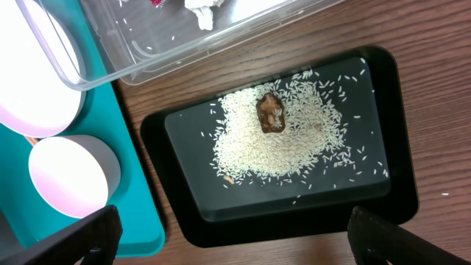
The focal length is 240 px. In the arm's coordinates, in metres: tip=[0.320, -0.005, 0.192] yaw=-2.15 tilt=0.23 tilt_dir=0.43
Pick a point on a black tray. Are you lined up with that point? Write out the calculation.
Black tray: pixel (244, 213)
Spot straight below the gripper: (265, 116)
Offset right in the picture ≈ -0.023 m
Offset up in the picture ≈ -0.144 m
Picture right, in the arm's axes = (cos(yaw), sin(yaw)) = (cos(-2.15), sin(-2.15)) = (-0.547, -0.837)
Picture up, in the arm's axes = (-sin(yaw), cos(yaw)) = (0.837, -0.547)
Move = offset right * picture right + offset up * picture up = -0.023 * (-0.547, -0.837) + (-0.144) * (0.837, -0.547) = (-0.108, 0.098) m
Target = tip + move = (0.320, -0.005) + (-0.108, 0.098) = (0.212, 0.093) m
Distance to move = sqrt((-0.108)^2 + 0.098^2) = 0.146 m
Lined up (within 0.02 m)? 0.146 >= 0.02, so no
